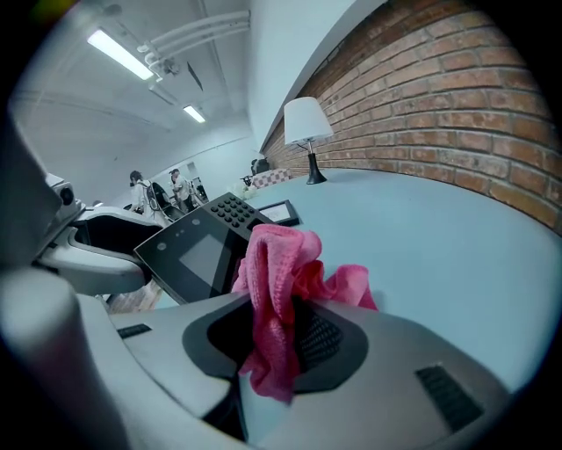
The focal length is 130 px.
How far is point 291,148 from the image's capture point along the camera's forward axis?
1492 mm

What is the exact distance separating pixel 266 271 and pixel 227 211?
0.366 feet

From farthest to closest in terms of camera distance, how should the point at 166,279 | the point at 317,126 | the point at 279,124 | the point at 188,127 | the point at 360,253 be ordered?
1. the point at 188,127
2. the point at 279,124
3. the point at 317,126
4. the point at 360,253
5. the point at 166,279

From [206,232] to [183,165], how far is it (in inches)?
195.34

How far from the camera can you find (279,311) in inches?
3.15

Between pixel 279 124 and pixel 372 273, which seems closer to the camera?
pixel 372 273

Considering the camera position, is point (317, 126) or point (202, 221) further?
point (317, 126)

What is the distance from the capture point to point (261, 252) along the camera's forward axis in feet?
0.29

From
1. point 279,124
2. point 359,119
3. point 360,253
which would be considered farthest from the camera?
point 279,124

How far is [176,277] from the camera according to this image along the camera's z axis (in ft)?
0.30

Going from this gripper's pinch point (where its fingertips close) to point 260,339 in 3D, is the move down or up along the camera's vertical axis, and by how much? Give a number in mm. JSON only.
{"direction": "down", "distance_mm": 33}

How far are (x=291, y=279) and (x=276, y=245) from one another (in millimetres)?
25

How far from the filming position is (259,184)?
1.87 m

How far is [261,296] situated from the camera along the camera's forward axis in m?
0.08

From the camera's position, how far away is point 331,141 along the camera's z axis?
769mm

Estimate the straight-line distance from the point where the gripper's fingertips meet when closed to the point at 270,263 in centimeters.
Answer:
3.6

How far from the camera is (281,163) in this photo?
224.8cm

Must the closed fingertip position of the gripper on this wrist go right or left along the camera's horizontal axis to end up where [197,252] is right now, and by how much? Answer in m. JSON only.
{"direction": "left", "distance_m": 0.073}

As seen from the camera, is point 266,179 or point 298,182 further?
point 266,179

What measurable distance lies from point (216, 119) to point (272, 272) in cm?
490.4

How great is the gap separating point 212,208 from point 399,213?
31.9cm

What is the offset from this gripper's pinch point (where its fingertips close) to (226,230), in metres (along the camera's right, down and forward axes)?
(-0.055, -0.045, 0.041)

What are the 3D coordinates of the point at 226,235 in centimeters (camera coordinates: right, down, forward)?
(-6.1, 1.2, 14.3)

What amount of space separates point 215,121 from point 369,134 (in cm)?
455.1

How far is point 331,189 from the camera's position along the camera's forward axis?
1.428 feet

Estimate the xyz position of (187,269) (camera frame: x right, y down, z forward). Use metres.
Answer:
(-0.082, 0.040, 0.100)

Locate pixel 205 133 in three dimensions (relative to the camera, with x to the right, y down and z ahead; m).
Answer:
(-2.296, -2.824, 3.314)
